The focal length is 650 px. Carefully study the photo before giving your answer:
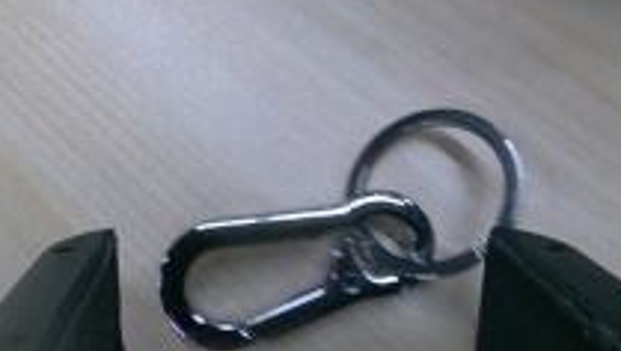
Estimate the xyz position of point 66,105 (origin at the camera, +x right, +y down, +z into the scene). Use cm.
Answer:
(-4.9, -1.4, 12.6)

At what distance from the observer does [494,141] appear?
0.403 feet

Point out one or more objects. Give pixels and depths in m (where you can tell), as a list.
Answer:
- key ring (435, 182)
- silver carabiner clip (283, 278): 0.119 m

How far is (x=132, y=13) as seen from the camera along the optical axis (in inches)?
5.11

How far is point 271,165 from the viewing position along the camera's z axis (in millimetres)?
123

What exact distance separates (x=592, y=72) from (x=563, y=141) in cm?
1.4

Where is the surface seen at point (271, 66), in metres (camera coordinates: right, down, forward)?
(-0.008, -0.021, 0.127)

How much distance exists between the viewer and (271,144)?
124mm

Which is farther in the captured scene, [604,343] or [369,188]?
[369,188]

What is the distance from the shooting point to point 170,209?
4.78 inches

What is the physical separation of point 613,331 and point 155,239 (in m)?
0.080

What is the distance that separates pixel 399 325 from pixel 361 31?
56 millimetres

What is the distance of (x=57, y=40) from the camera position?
129mm

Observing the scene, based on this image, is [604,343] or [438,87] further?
[438,87]

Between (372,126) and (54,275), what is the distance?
67mm

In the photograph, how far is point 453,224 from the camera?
0.121m

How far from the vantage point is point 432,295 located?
0.118m
